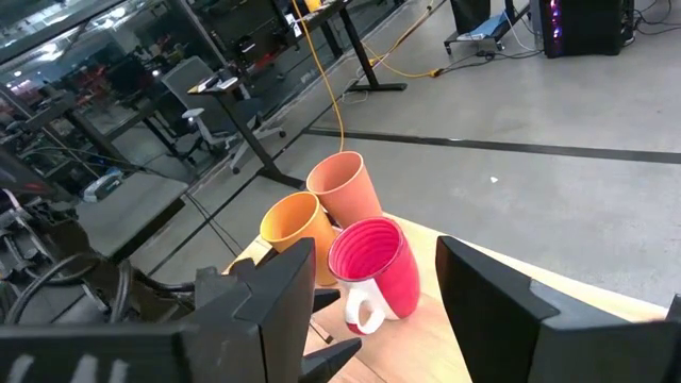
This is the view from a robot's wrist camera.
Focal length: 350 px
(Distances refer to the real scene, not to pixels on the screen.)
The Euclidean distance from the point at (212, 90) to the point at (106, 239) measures 1.6 meters.
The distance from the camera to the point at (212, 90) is 2.4 meters.
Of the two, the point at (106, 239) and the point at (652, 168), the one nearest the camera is the point at (106, 239).
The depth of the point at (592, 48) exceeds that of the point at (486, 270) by 2.3 meters.
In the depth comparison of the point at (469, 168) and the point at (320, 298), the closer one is the point at (320, 298).
